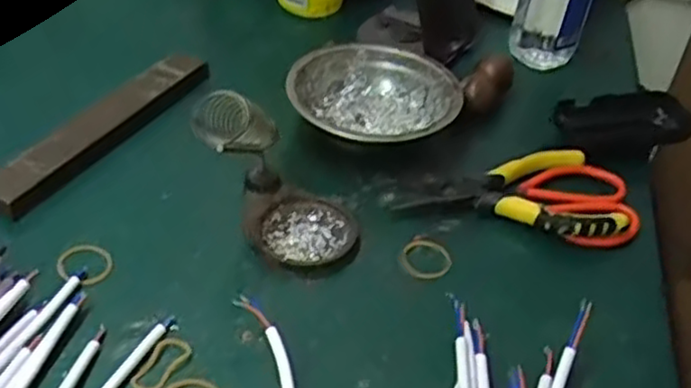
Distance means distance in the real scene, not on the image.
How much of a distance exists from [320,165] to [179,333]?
7.11 inches

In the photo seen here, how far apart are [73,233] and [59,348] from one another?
3.54 inches

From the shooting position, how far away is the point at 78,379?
1.206 ft

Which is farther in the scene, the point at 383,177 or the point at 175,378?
the point at 383,177

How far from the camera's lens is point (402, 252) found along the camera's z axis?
46.0cm

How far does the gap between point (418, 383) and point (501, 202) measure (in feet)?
0.51

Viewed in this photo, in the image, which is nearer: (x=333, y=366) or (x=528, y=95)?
(x=333, y=366)

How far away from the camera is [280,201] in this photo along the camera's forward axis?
0.47 m

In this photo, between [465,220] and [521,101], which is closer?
[465,220]

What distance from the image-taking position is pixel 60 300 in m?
0.40

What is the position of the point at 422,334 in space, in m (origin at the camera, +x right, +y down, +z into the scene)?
(0.044, 0.079, 0.405)

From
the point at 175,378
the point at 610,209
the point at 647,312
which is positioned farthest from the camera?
the point at 610,209

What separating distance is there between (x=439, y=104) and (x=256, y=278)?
202mm

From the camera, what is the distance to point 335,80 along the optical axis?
56.9cm

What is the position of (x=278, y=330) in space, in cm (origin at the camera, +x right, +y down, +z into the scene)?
(-3.6, 7.3, 38.1)

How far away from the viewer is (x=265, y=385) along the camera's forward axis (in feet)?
1.20

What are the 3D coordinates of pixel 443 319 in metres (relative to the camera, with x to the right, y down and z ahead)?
(0.056, 0.072, 0.411)

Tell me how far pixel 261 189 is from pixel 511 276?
16.9 cm

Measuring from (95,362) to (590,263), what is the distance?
29.9 cm

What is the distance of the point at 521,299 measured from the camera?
1.424ft

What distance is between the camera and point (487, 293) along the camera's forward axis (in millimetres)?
436

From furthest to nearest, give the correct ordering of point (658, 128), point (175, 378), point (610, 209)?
point (658, 128)
point (610, 209)
point (175, 378)

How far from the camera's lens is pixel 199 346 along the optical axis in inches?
15.48
